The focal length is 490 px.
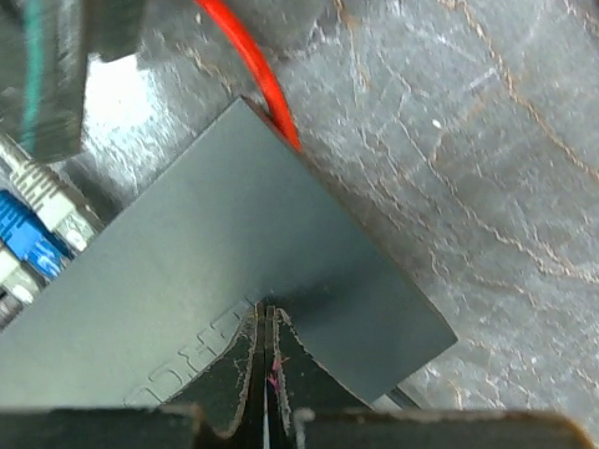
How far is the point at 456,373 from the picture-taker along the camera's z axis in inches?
7.61

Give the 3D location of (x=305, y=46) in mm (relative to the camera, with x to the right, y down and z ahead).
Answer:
(2, -59, 164)

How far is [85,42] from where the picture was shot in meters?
0.09

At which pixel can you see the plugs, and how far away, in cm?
(20,224), 15.5 cm

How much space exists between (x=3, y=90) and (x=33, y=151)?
0.02 m

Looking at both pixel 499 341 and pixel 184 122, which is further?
pixel 499 341

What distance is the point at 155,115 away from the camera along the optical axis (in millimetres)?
169

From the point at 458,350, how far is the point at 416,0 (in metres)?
0.13

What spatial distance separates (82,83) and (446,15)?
0.12 m

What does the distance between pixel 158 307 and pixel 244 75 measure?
0.08 metres

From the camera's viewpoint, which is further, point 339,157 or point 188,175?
point 339,157

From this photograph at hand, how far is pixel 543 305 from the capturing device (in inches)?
7.34

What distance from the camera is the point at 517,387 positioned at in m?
0.20

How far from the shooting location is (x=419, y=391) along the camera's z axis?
195mm

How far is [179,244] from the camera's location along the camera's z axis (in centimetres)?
14.7

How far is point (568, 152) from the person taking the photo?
0.569 ft

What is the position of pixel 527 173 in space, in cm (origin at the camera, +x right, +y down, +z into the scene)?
(7.9, -1.8, 17.5)

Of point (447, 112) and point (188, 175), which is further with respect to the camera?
point (447, 112)
